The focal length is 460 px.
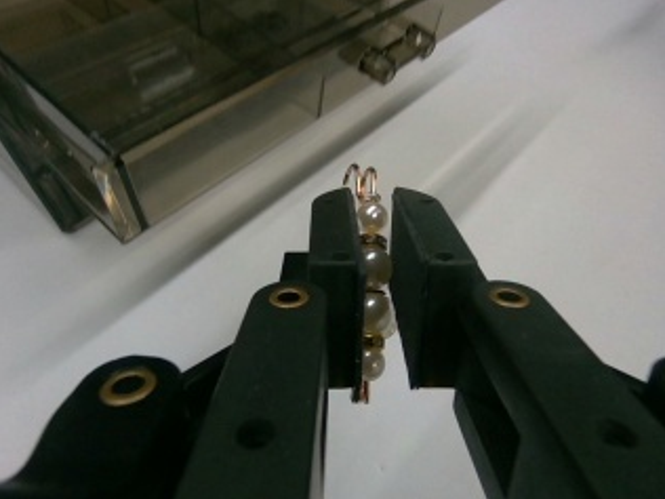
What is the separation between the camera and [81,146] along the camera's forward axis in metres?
0.115

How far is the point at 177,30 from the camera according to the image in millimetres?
184

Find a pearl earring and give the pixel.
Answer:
[371, 278]

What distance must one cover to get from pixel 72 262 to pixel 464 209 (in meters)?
0.185

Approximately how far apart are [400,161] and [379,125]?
0.032 m

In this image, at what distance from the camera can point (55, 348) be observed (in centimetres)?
17.5

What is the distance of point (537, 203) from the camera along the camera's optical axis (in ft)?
0.781

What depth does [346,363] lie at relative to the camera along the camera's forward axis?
0.282 ft

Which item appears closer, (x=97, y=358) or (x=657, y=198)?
(x=97, y=358)

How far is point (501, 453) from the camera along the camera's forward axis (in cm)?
6.8

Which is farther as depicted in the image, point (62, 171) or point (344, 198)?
point (62, 171)

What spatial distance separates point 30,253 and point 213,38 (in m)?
0.122

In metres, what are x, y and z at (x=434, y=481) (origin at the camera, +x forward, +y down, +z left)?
(0.156, 0.080, -0.035)

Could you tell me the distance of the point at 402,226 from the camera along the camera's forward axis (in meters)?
0.100

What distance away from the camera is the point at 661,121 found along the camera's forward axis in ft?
0.948

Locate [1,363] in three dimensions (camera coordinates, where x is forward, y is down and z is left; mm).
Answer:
(170, 42, 123)

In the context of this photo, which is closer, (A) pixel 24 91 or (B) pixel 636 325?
(A) pixel 24 91

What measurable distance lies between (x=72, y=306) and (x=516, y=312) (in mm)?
177
